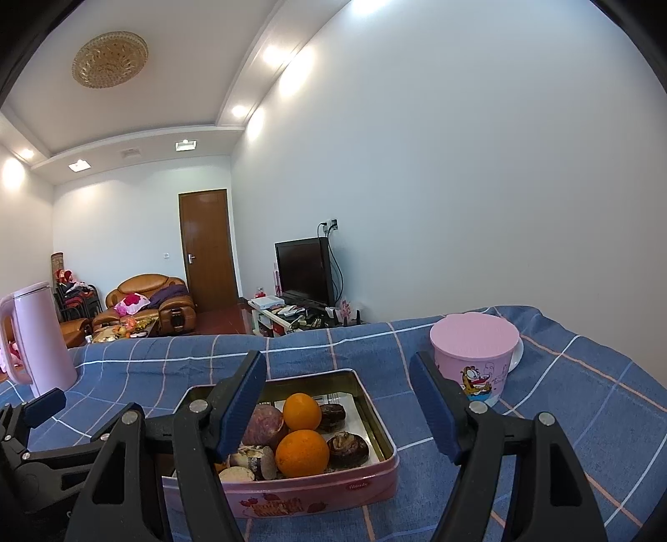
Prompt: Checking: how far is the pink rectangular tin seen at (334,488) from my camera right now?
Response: 0.4 ft

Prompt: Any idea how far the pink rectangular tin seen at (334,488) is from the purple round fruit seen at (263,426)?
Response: 0.3 ft

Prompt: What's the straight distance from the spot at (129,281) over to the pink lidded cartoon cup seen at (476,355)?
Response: 13.9 ft

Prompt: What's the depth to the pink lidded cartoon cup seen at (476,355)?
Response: 0.7 ft

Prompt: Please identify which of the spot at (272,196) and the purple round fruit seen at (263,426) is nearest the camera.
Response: the purple round fruit seen at (263,426)

